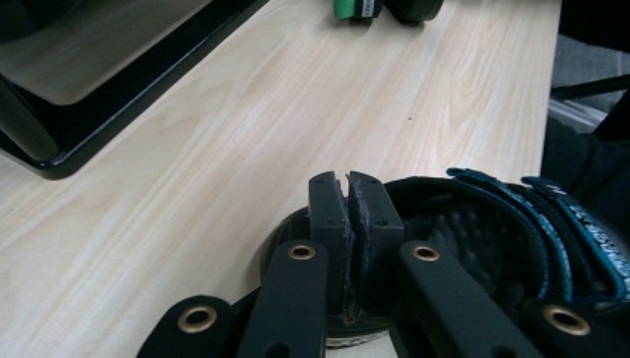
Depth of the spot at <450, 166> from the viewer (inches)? 9.3 inches
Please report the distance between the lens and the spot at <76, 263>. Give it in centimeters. 17.4 centimeters
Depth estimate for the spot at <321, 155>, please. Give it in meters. 0.229 meters
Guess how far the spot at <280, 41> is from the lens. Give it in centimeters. 28.2 centimeters
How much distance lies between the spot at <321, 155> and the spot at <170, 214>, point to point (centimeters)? 10.4 centimeters
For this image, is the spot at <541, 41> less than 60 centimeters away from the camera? Yes
